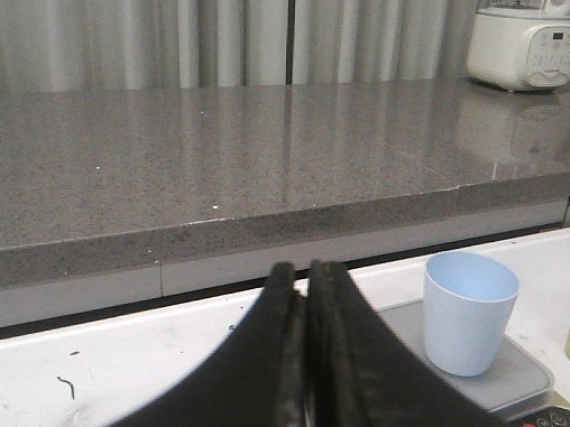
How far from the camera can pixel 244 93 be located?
114.1 cm

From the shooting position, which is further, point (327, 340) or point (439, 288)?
point (439, 288)

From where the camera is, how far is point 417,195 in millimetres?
670

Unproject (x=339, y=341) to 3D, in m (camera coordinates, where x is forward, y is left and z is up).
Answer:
(0.086, -0.008, -0.020)

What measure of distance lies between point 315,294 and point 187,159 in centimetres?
66.8

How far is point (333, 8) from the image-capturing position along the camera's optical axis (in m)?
1.229

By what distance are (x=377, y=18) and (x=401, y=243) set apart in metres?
0.768

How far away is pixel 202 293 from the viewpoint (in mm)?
630

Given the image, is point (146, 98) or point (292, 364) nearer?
point (292, 364)

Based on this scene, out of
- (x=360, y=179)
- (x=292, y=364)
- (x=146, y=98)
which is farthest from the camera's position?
(x=146, y=98)

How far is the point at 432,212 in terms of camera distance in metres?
0.691

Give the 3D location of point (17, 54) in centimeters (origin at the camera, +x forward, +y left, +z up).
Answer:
(106.6, 50.9, 30.5)

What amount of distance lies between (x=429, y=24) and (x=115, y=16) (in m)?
0.736

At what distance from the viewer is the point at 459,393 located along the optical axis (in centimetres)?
7.1

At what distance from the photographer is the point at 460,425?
0.210 ft

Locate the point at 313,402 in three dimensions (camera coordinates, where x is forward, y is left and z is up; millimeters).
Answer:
(97, -5, -32)

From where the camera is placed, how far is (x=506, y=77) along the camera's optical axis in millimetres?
1215

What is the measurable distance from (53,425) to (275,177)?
36.5 cm

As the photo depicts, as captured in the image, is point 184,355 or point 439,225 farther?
point 439,225

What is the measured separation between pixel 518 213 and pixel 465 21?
774 mm

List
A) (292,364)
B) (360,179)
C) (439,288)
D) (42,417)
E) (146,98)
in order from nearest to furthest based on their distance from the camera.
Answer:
(292,364)
(439,288)
(42,417)
(360,179)
(146,98)

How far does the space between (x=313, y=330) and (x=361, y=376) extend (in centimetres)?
3.4

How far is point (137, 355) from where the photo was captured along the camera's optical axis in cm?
54.0
